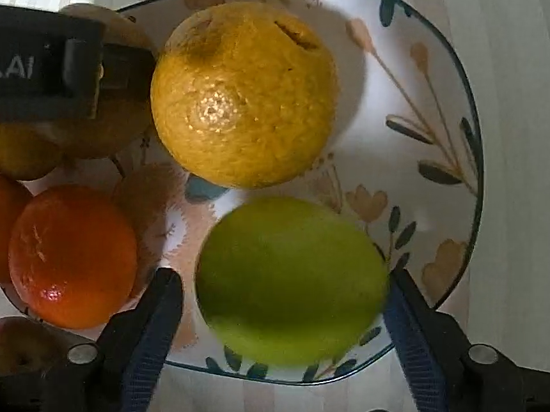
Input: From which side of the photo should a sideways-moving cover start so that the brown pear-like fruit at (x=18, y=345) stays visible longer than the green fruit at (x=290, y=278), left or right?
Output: right
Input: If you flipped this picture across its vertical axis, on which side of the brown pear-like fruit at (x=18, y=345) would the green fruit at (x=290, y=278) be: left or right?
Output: left
